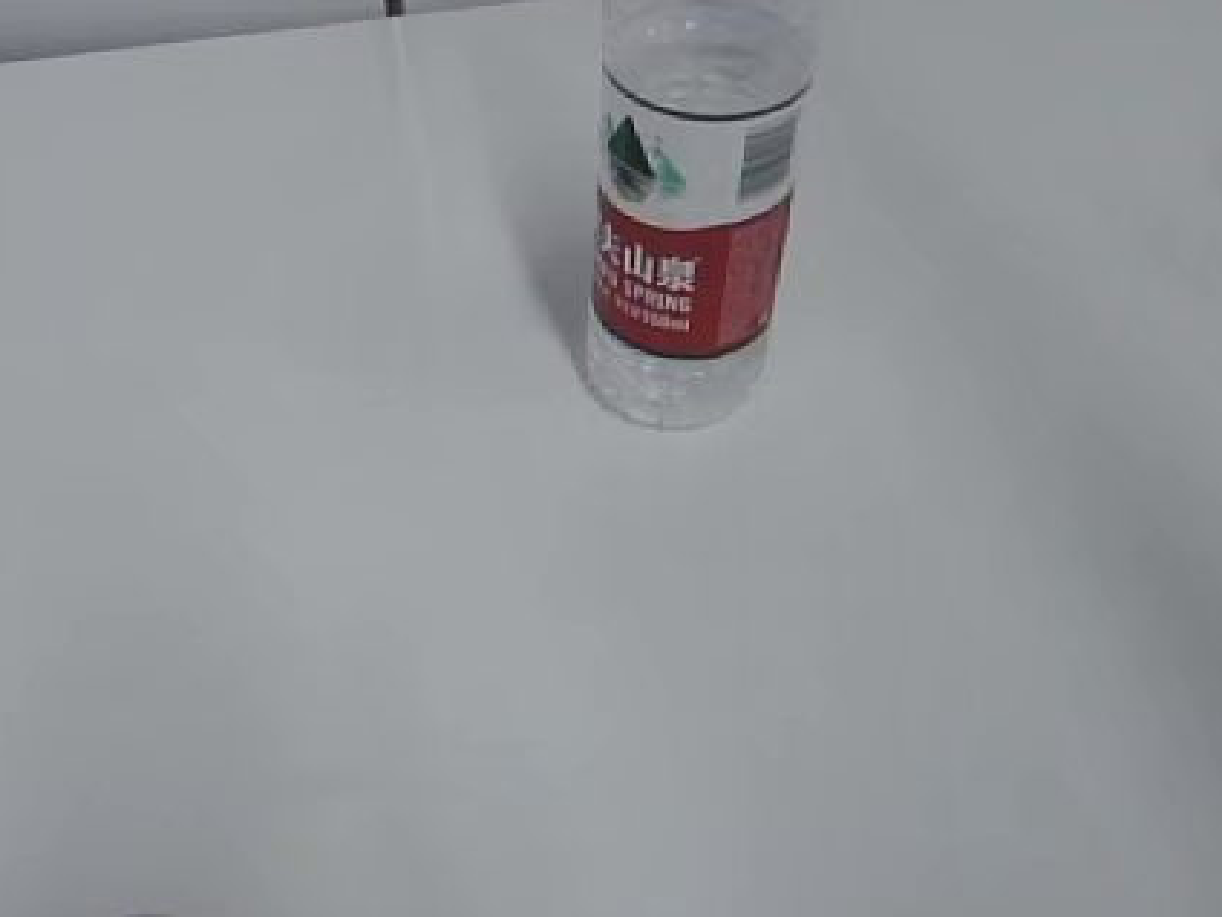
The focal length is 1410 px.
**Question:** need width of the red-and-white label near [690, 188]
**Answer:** roughly 5.7 cm

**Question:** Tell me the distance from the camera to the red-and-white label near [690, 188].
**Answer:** roughly 40.7 cm

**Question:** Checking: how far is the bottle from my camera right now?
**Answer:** roughly 38.7 cm

